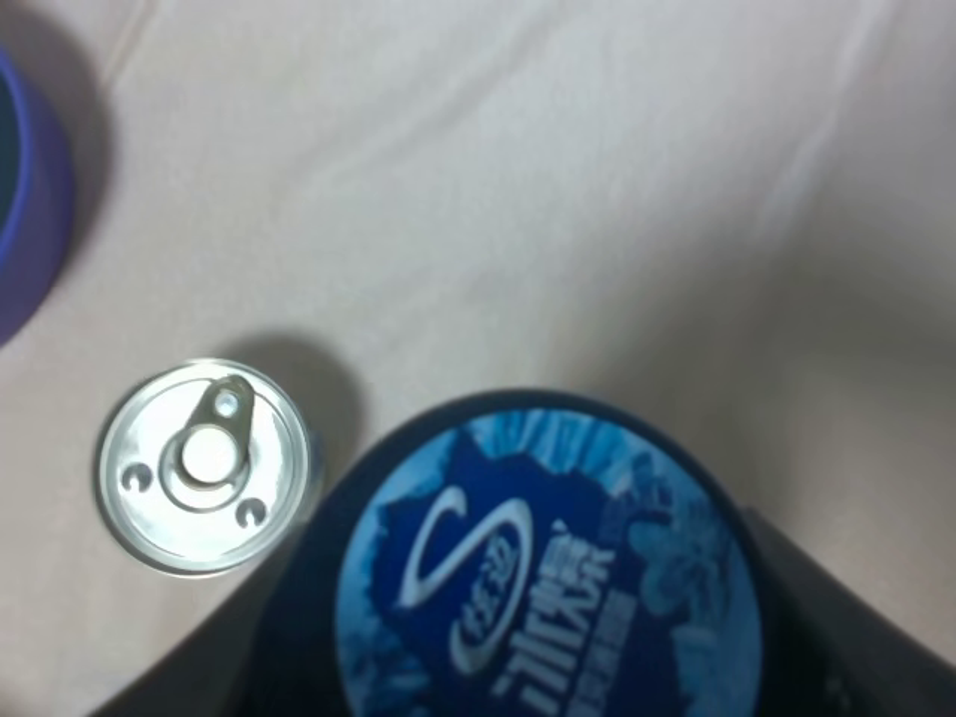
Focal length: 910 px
The silver tin can: how wide? -> 6.7 cm
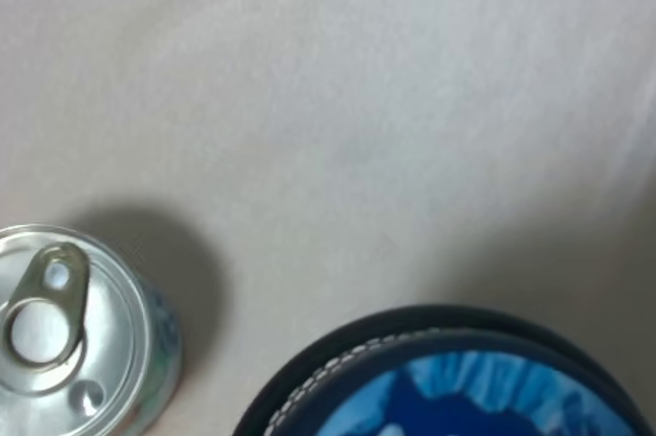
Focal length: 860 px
The silver pull-tab tin @ column 46, row 309: how wide? -> 2.1 cm
